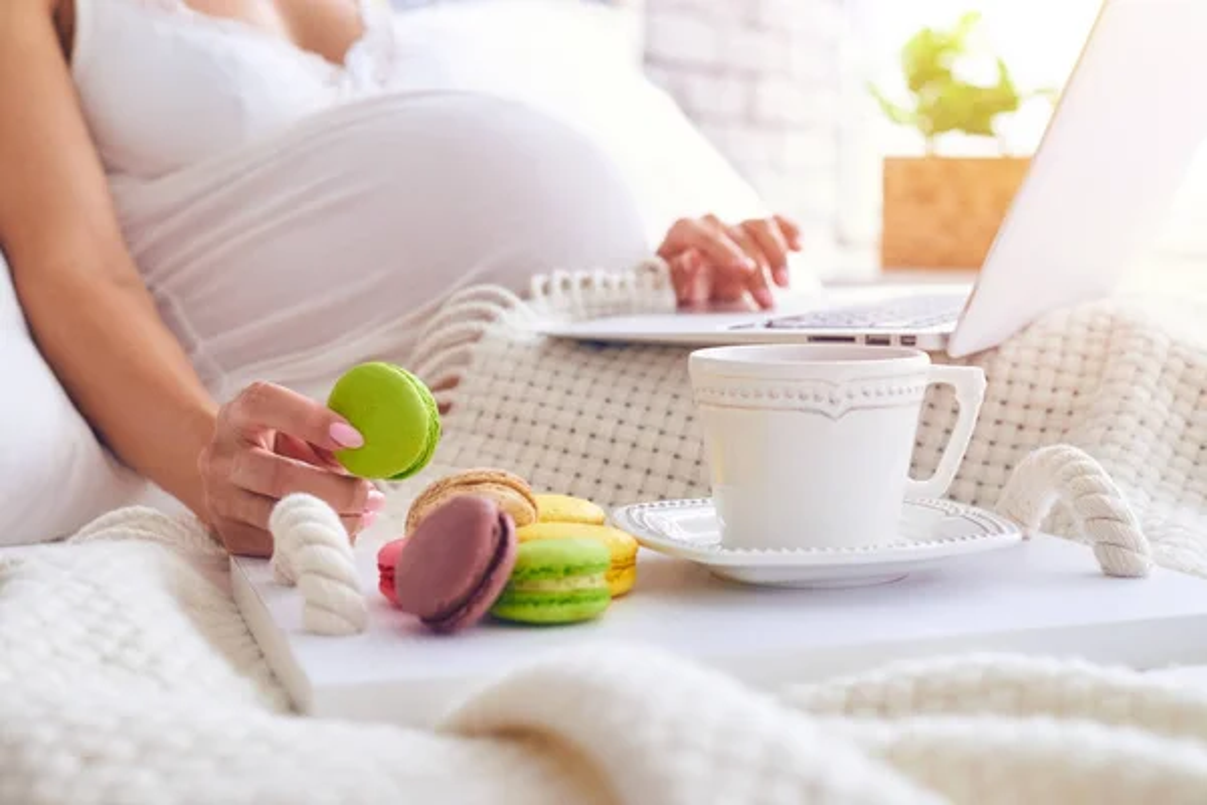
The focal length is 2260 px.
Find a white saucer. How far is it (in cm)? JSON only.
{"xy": [821, 564], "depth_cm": 81.9}
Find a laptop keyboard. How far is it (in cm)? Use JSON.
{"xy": [878, 314], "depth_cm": 129.2}
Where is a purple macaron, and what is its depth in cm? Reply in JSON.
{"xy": [455, 564], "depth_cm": 77.8}
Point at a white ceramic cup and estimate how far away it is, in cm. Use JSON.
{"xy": [821, 439], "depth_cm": 84.5}
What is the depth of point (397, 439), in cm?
89.4
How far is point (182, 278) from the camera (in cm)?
149.2
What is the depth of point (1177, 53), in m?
1.074
